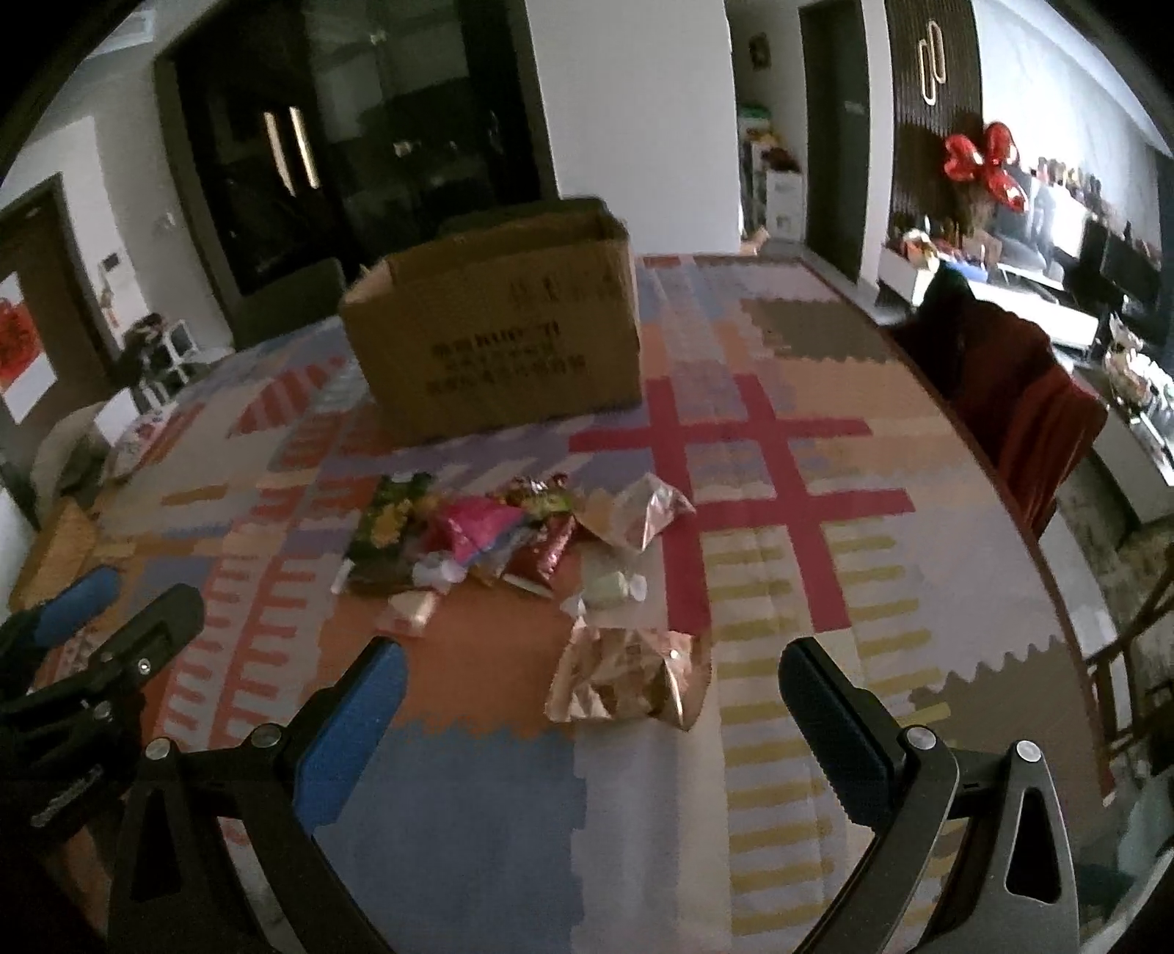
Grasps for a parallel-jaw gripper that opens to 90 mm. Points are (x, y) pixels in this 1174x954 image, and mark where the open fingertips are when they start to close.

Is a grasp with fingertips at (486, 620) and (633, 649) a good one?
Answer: No

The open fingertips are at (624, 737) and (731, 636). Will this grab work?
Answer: No

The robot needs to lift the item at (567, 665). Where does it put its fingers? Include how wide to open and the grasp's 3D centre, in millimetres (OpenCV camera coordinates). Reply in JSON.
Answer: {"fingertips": [[553, 669], [720, 690]], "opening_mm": 90, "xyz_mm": [21, 92, 224]}

